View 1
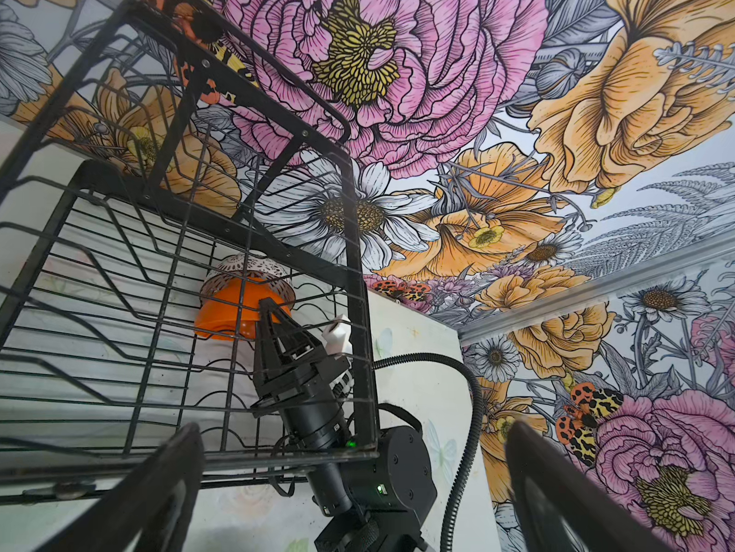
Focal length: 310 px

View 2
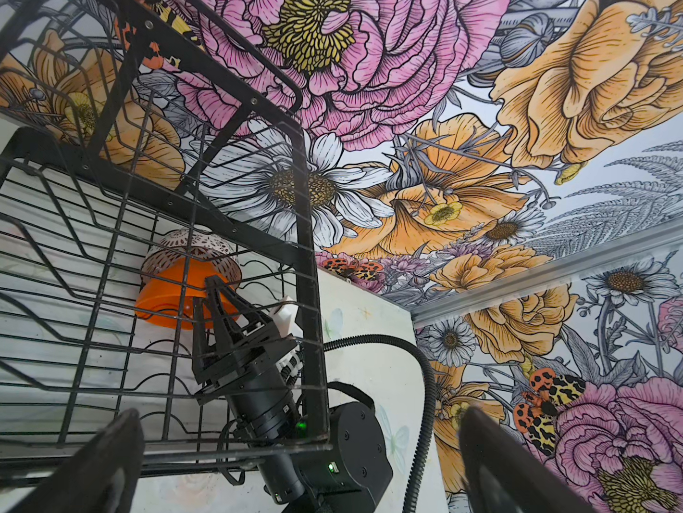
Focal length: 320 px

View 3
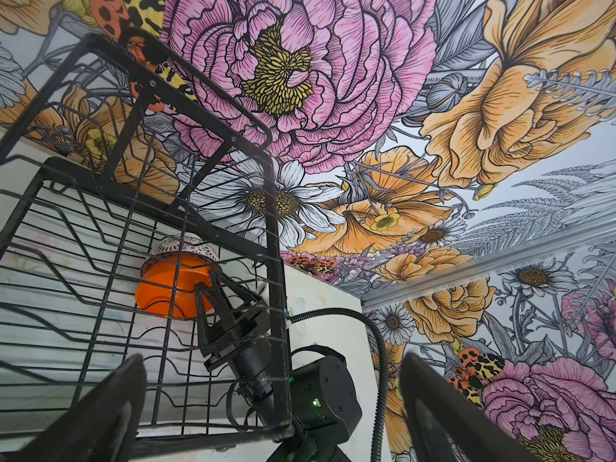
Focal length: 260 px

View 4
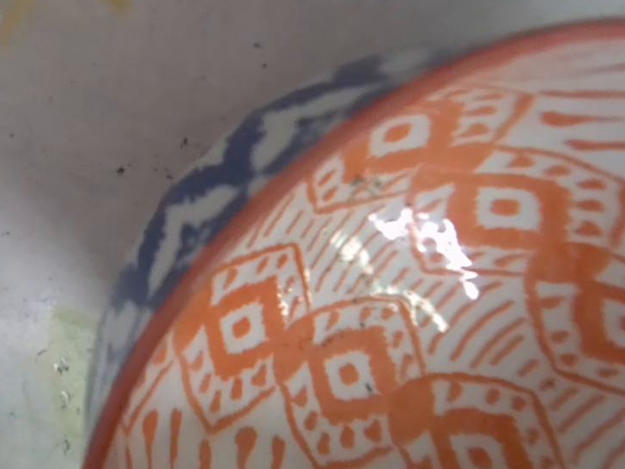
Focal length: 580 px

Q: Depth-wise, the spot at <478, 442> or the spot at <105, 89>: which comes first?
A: the spot at <105, 89>
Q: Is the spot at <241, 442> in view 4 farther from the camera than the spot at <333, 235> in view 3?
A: no
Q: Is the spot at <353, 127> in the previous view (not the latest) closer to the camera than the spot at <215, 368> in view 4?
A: no
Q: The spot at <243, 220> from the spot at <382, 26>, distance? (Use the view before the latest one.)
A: 14.9 inches
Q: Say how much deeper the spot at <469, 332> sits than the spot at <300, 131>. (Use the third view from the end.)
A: 21.9 inches
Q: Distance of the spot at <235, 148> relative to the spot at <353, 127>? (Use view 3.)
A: 7.4 inches
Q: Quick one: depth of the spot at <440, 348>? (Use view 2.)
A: 35.6 inches
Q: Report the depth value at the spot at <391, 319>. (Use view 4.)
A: 5.8 inches
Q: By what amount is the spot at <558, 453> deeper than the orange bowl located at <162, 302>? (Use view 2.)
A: 14.2 inches
